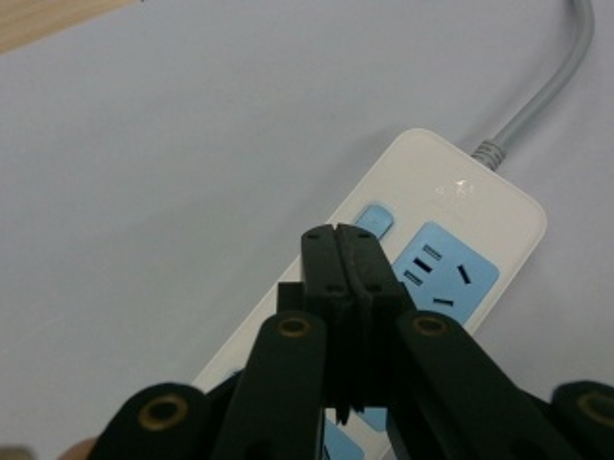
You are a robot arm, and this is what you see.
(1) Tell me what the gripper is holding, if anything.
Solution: The gripper isn't holding anything that can be seen.
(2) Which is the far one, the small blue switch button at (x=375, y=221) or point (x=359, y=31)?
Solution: point (x=359, y=31)
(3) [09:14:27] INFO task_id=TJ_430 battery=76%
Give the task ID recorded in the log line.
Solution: The task ID is TJ_430.
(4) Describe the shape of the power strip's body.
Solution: Long rectangle with rounded corners
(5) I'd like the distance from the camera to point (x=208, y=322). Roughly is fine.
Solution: 19 centimetres
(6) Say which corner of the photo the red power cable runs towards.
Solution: Top right, but the cable is grey.
